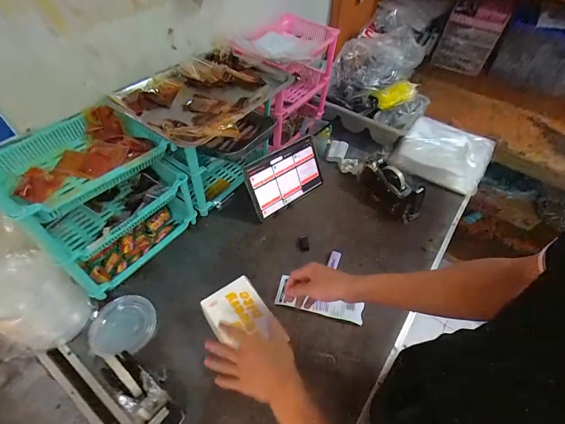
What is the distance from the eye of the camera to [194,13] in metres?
0.710

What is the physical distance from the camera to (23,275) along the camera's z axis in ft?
1.775

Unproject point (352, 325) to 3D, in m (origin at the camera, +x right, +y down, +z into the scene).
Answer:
(0.157, 0.254, 0.669)

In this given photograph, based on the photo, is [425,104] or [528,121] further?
[528,121]

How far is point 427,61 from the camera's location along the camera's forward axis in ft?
3.982

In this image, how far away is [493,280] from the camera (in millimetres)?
428

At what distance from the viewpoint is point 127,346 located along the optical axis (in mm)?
641

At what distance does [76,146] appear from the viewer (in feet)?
2.020

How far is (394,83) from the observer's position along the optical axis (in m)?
1.005

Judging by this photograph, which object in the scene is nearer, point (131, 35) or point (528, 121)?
point (131, 35)

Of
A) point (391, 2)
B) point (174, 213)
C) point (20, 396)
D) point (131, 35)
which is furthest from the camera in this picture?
point (391, 2)

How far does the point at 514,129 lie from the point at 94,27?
1333mm

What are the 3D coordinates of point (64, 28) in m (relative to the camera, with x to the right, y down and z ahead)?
(-0.391, -0.327, 0.534)

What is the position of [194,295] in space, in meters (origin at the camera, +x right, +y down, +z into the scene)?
(-0.221, 0.210, 0.753)

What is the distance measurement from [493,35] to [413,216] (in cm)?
84.2

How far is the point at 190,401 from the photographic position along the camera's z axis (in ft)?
1.885

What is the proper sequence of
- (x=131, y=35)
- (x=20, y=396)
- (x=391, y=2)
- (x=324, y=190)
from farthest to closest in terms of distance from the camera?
(x=391, y=2), (x=324, y=190), (x=131, y=35), (x=20, y=396)

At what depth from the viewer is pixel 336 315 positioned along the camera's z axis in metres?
0.678

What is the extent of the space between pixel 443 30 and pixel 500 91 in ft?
1.056

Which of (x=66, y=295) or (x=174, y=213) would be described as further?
(x=174, y=213)

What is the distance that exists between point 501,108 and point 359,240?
2.692 ft

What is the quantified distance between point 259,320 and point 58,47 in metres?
0.648

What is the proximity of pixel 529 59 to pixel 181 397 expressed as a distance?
146.0cm
